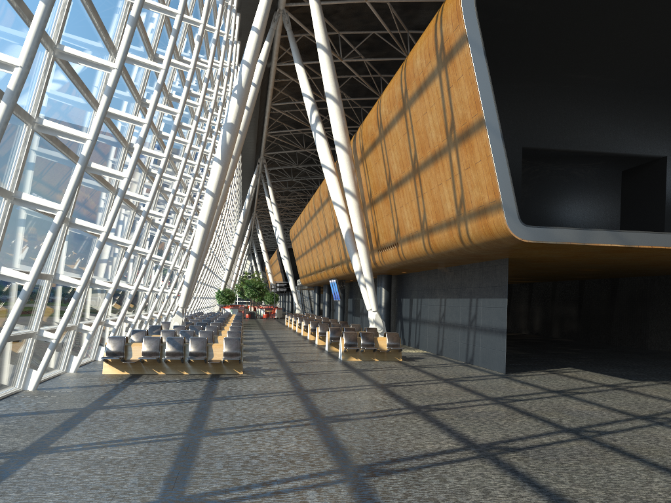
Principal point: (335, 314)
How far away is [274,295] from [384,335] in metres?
41.9

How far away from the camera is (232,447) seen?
23.3ft

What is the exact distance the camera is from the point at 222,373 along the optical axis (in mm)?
13968

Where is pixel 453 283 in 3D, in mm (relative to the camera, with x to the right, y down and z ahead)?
(3860, -1016, 18959)

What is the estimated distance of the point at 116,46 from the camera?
436 inches

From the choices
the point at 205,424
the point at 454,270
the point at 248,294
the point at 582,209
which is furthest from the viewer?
the point at 248,294

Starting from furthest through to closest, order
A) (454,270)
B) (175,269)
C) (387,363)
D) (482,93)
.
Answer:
(175,269)
(454,270)
(387,363)
(482,93)

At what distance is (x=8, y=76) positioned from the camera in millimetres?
7431

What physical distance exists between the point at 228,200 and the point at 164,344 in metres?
25.4

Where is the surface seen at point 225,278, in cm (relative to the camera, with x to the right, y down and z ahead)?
(-1020, -334, 5337)

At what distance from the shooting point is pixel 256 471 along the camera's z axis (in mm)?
6112

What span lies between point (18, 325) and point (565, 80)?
1572 cm

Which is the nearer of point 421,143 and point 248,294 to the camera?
point 421,143

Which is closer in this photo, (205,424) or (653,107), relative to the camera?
(205,424)

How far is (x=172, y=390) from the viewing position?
11323mm

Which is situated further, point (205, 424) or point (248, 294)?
point (248, 294)

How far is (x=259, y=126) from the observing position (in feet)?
136

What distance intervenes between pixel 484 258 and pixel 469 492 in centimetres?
1061

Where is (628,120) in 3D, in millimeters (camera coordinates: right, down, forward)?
(9092, -6018, 17912)

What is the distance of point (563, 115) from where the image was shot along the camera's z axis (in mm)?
17569

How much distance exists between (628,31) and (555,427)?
34.8 feet

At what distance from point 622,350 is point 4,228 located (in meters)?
23.4

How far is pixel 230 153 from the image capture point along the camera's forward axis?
20254mm
